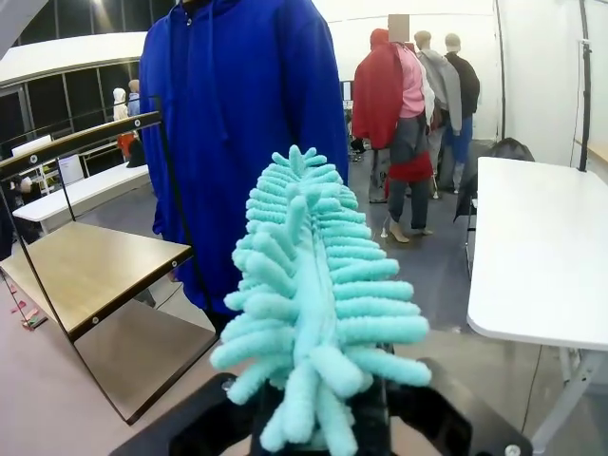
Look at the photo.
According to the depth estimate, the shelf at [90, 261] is 43.5 centimetres from the camera.
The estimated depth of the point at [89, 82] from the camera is 595.1 centimetres.
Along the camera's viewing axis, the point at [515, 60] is 255.7 centimetres out.
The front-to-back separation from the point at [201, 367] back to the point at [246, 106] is 7.2 centimetres.
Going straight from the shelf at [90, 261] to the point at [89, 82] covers 781.4 centimetres.
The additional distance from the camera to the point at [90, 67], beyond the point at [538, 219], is 503.8 centimetres.
